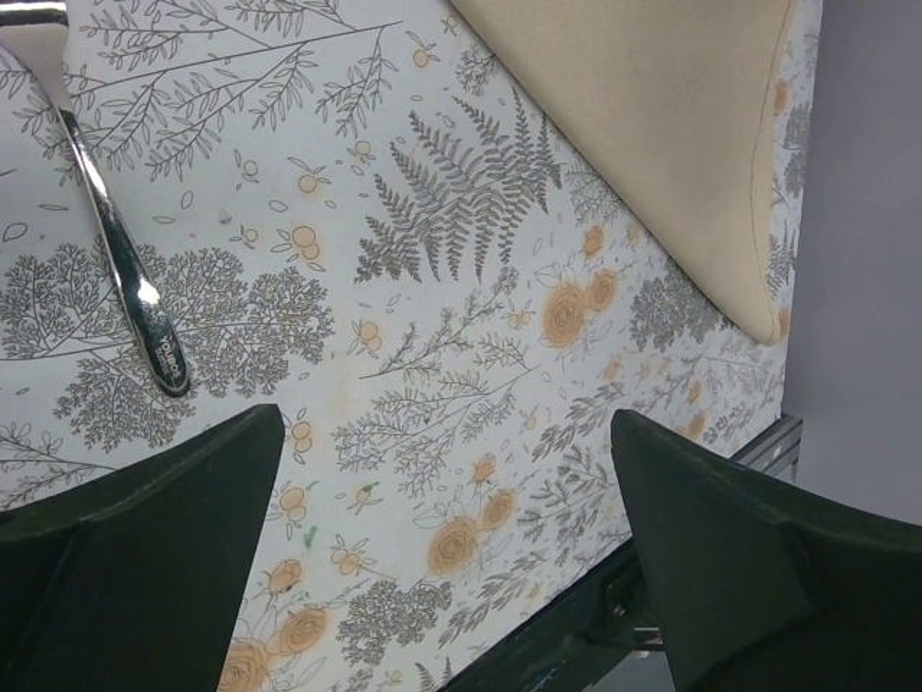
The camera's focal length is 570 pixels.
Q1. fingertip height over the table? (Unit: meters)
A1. About 0.143 meters.

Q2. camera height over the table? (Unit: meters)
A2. About 0.254 meters.

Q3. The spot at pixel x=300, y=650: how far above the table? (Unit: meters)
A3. About 0.000 meters.

